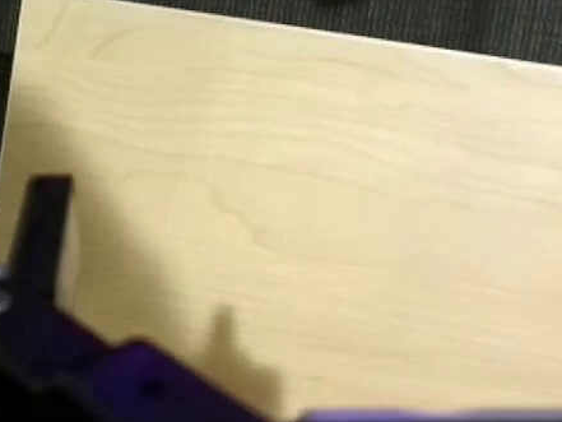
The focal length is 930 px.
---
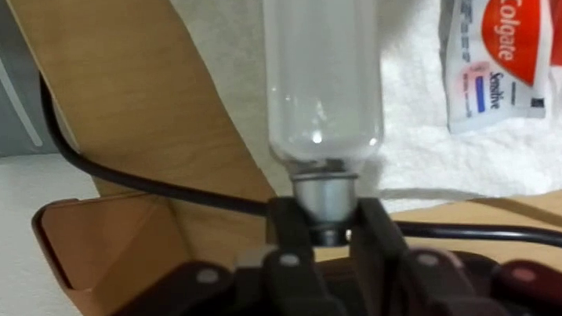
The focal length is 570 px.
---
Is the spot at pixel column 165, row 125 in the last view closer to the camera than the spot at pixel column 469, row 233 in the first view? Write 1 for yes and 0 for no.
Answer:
1
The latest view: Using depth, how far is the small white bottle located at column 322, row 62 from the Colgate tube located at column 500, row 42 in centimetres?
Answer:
9.7
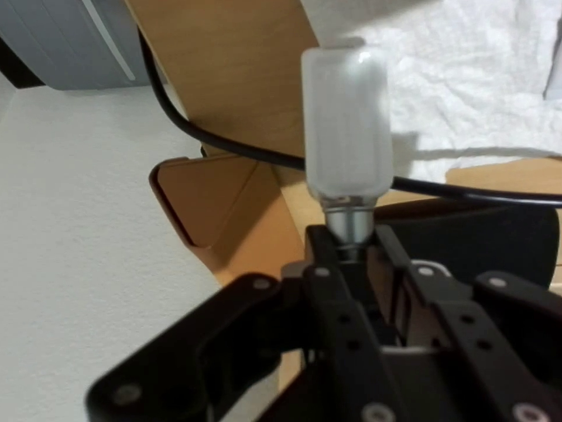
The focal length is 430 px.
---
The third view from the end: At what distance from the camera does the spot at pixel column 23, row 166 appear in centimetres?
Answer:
46.3
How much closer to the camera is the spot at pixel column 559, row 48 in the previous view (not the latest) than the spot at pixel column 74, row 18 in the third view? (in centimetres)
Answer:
56.5
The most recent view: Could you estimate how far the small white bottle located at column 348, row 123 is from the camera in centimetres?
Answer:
15.1
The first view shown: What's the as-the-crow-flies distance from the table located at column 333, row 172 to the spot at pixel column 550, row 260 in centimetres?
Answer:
10.5
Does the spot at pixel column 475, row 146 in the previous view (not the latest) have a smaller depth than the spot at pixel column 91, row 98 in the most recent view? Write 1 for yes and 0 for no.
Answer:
1
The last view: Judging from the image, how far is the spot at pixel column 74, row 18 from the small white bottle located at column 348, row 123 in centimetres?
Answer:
82.3
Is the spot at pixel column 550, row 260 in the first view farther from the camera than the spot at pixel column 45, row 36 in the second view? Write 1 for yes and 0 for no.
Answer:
1
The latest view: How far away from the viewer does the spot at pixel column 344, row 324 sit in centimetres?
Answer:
9.6
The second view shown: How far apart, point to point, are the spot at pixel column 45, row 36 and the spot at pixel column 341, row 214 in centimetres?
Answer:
14.9
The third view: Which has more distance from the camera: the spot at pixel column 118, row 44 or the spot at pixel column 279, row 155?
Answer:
spot at pixel column 118, row 44
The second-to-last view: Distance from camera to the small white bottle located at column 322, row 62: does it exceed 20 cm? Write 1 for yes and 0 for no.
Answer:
0
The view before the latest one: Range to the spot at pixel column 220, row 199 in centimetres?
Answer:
25.0
